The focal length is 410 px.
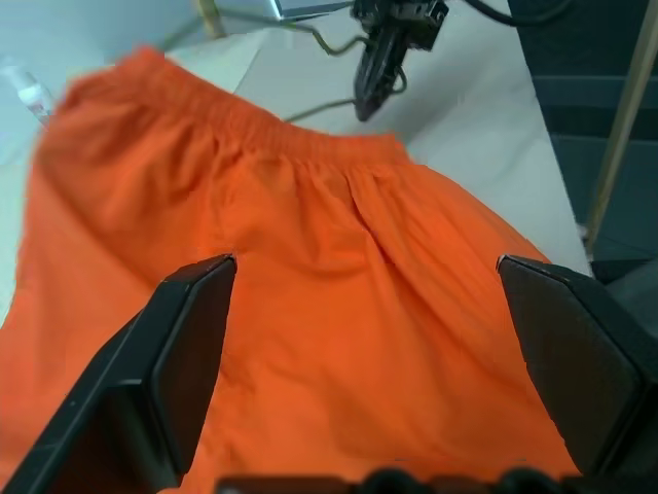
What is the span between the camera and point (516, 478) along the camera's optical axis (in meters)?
0.054

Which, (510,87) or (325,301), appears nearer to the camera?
(325,301)

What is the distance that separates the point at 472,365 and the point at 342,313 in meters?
0.079

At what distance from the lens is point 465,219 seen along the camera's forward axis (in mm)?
266

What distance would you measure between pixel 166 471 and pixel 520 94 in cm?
45.3

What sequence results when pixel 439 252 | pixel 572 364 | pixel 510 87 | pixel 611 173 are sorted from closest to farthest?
1. pixel 572 364
2. pixel 439 252
3. pixel 510 87
4. pixel 611 173

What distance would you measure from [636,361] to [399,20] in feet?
1.008

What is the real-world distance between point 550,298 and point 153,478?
0.267 feet

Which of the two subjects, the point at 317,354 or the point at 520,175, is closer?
the point at 317,354

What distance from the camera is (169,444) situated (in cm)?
6.6

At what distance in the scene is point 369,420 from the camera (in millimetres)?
206

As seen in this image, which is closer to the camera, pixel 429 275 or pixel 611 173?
pixel 429 275

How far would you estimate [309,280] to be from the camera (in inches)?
10.34

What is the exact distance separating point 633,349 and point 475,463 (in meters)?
0.161

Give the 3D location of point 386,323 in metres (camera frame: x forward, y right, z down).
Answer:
(0.234, 0.035, 0.044)

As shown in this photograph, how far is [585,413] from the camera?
71mm

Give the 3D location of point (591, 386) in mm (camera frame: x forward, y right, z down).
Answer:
(69, 46, 24)

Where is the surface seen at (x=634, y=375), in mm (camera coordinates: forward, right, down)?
(60, 47, 19)

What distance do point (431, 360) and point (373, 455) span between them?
6.1cm

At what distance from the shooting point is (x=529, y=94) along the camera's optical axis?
1.330ft

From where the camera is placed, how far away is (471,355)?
225 mm

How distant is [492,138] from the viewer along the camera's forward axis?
0.374 meters

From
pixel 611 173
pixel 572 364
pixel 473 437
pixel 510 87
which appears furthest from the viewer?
pixel 611 173
